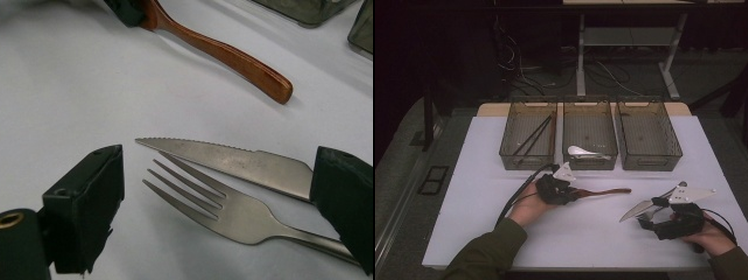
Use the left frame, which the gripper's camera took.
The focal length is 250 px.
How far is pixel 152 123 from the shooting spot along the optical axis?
0.161 metres

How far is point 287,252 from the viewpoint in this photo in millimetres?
108

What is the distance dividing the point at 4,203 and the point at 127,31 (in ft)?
0.544

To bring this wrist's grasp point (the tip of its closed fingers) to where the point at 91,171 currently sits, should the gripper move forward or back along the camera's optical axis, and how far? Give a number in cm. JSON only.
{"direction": "back", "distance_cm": 4.1}

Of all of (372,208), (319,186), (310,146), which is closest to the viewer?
(372,208)

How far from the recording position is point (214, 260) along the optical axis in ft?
0.364

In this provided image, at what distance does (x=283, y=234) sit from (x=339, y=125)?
73 millimetres

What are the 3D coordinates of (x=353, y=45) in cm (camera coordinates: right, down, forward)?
(11.8, -6.7, 17.4)

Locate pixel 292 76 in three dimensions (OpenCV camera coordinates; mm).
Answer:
(71, -43, 168)

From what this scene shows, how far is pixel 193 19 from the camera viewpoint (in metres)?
0.225

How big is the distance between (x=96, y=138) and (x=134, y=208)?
5.6 centimetres

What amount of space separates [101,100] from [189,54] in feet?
0.244

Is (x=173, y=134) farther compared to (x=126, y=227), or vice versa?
(x=173, y=134)

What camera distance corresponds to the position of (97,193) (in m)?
0.069

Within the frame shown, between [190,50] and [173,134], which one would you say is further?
[190,50]

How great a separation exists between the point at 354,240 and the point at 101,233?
0.073m

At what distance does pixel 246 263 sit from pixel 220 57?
0.137m

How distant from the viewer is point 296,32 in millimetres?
195

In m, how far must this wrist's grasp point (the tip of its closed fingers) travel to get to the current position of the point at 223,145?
0.034

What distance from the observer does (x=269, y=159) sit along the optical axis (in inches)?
5.31

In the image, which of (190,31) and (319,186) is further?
(190,31)

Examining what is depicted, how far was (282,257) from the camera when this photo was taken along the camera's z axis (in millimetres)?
108

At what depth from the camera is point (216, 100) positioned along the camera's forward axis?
0.165 meters

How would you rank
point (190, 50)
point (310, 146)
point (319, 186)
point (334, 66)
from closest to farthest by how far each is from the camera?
point (319, 186) → point (310, 146) → point (334, 66) → point (190, 50)

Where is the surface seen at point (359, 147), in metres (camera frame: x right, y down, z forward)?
(0.093, 0.004, 0.132)

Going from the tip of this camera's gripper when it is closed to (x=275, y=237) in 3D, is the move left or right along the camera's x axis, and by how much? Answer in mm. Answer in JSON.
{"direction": "right", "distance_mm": 29}

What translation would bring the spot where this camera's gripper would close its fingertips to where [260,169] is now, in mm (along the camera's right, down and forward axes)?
(28, 9, 20)
